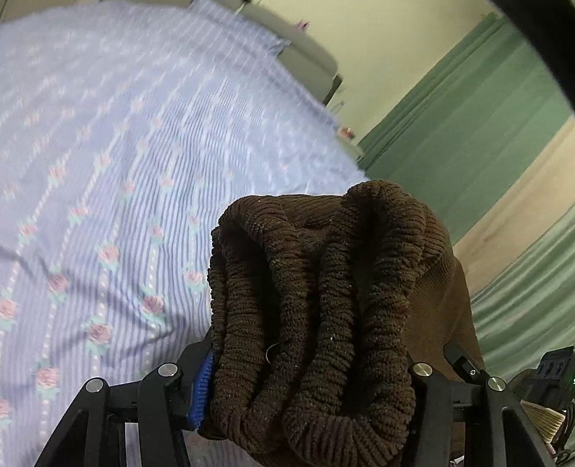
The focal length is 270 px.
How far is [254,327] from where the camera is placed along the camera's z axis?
3.51 inches

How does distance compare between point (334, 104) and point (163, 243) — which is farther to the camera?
point (334, 104)

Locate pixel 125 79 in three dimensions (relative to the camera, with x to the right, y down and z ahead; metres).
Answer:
(-0.344, -0.332, 0.421)

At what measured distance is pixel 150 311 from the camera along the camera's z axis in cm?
22.4

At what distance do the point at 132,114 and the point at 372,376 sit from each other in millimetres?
491

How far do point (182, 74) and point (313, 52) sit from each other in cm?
143.2

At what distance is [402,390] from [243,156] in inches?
20.59

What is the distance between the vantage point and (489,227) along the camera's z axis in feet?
4.020

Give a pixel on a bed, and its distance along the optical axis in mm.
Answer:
(82,164), 256 mm

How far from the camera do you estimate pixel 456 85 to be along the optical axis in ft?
5.174

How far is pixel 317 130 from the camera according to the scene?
45.31 inches

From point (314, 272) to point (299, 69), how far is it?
1.915 meters

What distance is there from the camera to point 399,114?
201.8 cm

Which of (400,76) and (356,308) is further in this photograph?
(400,76)

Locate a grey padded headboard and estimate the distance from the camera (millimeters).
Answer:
(307,60), 1614 millimeters

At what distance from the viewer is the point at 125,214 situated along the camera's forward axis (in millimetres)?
263

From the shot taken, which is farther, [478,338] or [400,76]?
[400,76]

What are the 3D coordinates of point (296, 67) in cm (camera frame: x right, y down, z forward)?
(5.3, -114.8, 158.8)

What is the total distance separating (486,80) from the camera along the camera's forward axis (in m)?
1.348
